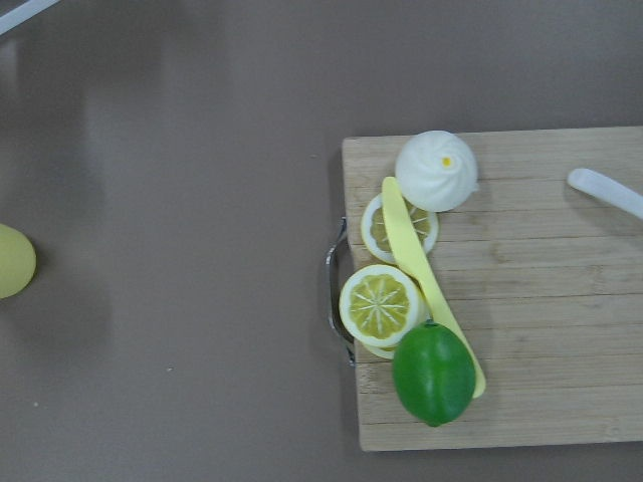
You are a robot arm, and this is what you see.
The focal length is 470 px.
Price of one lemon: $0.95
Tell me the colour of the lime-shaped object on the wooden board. It is green.
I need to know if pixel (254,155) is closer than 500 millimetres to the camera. Yes
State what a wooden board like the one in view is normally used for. It is normally used for cutting and preparing food.
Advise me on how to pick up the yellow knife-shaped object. Grip it gently by the handle.
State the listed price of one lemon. One lemon is listed at $0.95.
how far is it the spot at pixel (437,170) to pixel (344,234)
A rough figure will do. 90 millimetres
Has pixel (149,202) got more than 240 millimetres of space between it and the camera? Yes
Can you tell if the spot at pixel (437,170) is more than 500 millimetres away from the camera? No
